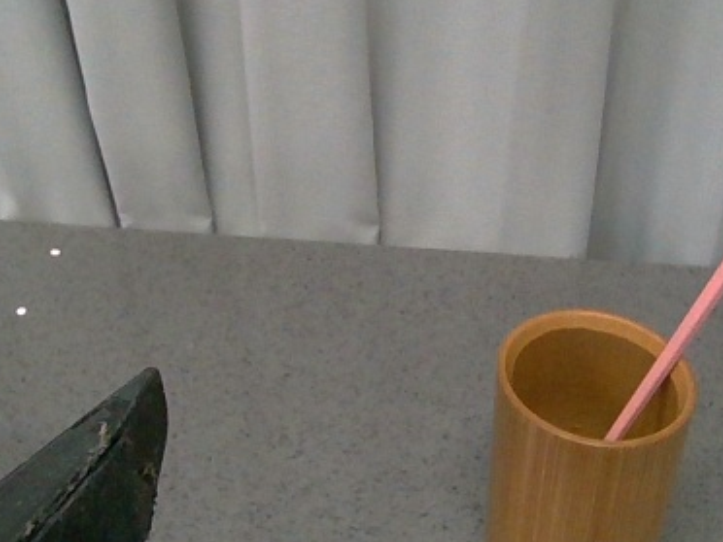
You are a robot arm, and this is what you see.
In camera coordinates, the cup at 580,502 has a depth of 31.1 cm.
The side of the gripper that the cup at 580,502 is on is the right.
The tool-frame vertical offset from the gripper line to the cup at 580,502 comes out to 18.6 cm down.
